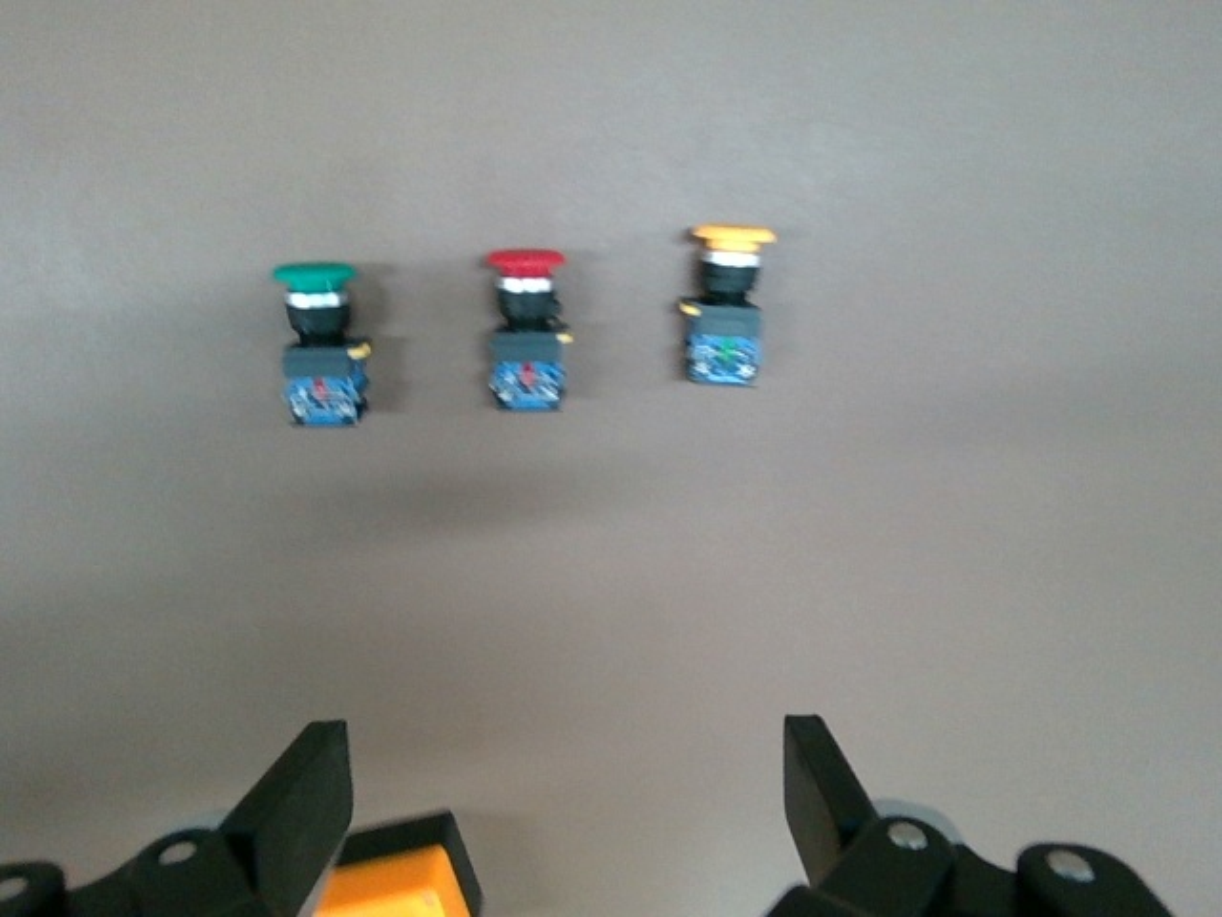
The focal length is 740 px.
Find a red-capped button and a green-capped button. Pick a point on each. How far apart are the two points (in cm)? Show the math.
Red-capped button: pixel (516, 262), depth ≈ 34.4 cm
Green-capped button: pixel (308, 276), depth ≈ 34.3 cm
Difference across the image ≈ 9.7 cm
Depth difference = 34.4 - 34.3 = 0.1 cm
Distance = √(difference across the image² + depth difference²) = √(9.7² + 0.1²) = 9.7 cm
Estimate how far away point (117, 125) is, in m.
0.346
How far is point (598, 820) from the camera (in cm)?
47.7
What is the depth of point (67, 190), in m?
0.352
